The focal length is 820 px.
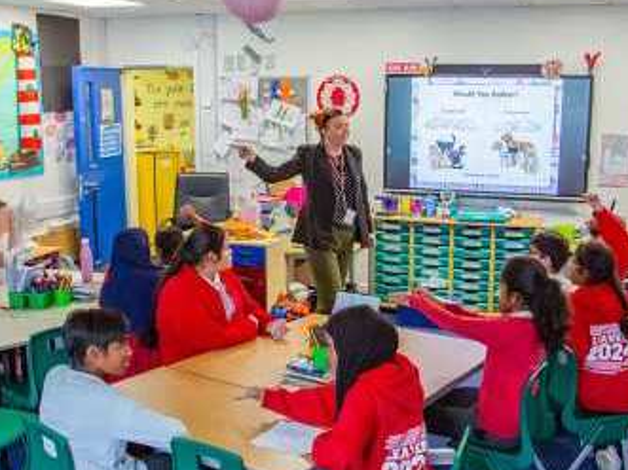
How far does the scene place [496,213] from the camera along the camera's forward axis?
666cm

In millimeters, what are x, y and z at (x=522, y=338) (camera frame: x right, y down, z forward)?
(815, 403, 3168)

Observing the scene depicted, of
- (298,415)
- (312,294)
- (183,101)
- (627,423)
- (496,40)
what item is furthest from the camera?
(183,101)

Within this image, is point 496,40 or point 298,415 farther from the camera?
point 496,40

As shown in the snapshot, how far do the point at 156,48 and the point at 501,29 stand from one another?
331 cm

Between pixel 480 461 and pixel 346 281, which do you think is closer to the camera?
pixel 480 461

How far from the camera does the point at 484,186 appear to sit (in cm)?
694

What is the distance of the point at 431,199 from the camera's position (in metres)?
7.05

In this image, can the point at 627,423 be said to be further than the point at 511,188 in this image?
No

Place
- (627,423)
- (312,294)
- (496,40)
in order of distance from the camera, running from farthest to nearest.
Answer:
(496,40)
(312,294)
(627,423)

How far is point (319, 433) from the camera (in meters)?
2.70

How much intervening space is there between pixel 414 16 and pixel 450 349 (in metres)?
4.13

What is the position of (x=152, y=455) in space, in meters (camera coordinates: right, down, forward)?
(-0.62, 0.85, 3.17)

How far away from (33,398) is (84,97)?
4604mm

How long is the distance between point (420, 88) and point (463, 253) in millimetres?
1470

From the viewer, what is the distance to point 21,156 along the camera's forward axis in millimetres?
7325

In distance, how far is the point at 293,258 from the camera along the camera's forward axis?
679 centimetres

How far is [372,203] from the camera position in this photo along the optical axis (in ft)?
23.5

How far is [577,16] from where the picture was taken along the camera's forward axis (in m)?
6.56

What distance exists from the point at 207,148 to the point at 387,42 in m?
2.00

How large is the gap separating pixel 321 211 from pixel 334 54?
2479 mm

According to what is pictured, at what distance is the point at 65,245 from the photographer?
316 inches

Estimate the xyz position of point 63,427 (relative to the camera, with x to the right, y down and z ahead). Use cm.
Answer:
(-81, 62, 268)
